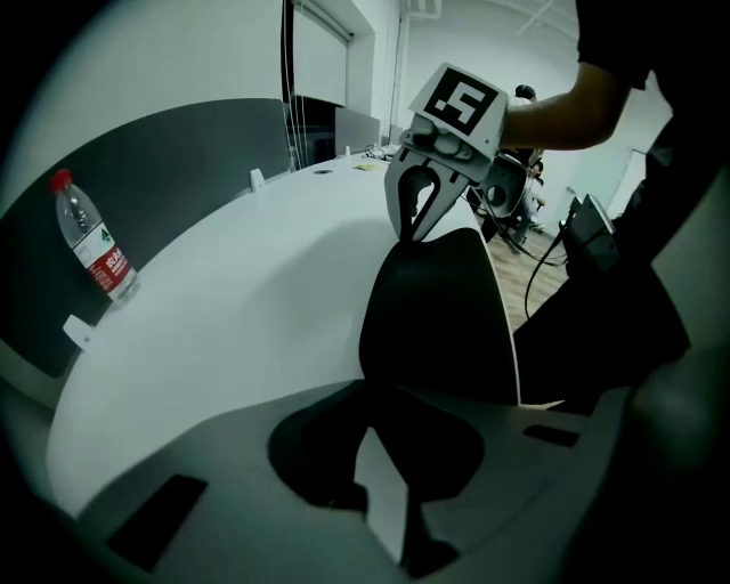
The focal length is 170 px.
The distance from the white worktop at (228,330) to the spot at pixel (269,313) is 1.8 inches.
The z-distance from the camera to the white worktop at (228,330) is 5.5 inches.
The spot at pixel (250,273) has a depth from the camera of 7.4 inches.
